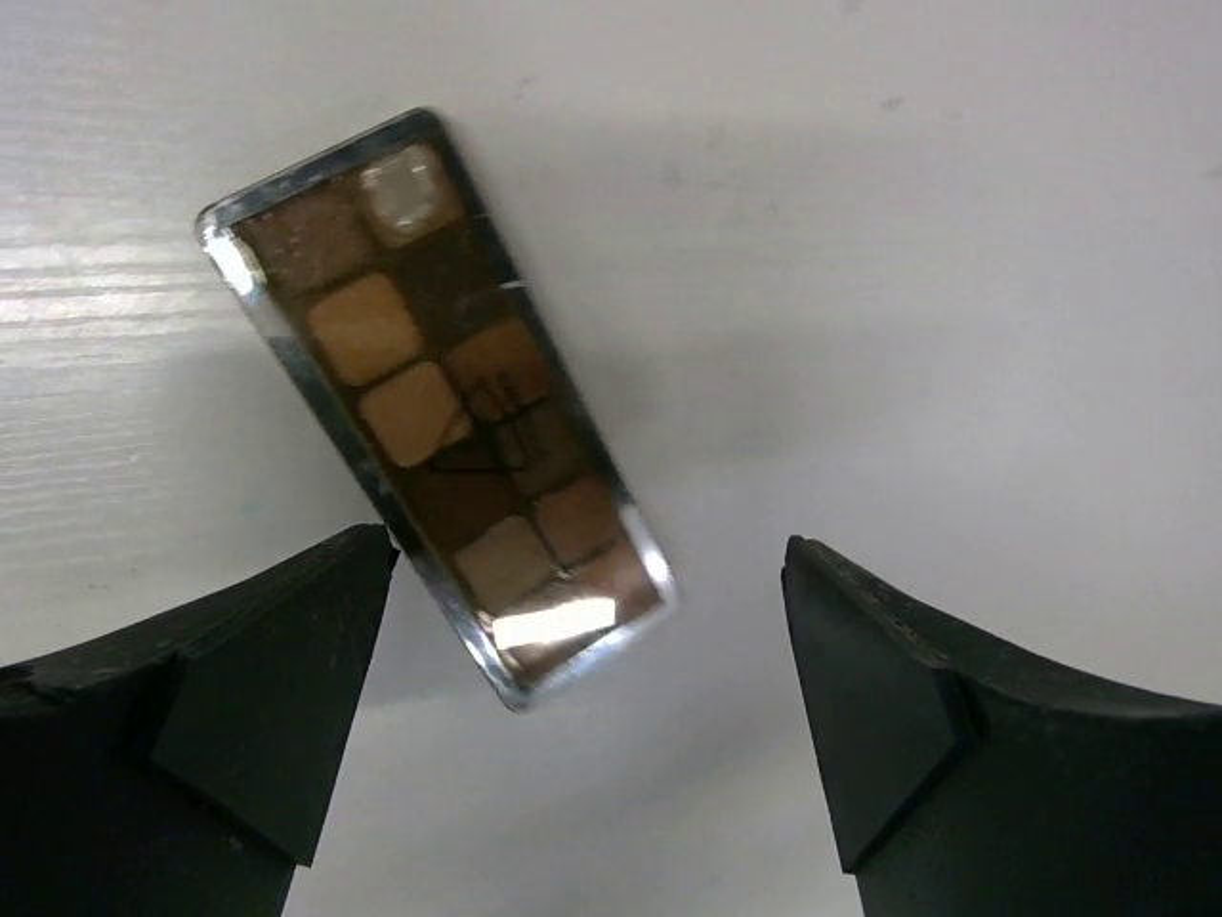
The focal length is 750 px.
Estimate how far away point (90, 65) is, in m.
0.135
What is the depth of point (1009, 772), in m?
0.065
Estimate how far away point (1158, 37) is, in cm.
21.7
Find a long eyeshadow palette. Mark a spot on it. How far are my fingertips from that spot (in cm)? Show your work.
Where the fingertips would meet: pixel (580, 549), depth ≈ 14.9 cm
Long eyeshadow palette: pixel (363, 258), depth ≈ 15.3 cm
Ahead = object depth - fingertip depth = 15.3 - 14.9 = 0.4 cm
Right of the fingertips ≈ -4.5 cm
Down from the fingertips ≈ -5.9 cm
Distance = √(ahead² + right² + down²) = √(0.4² + (-4.5)² + (-5.9)²) = 7.4 cm
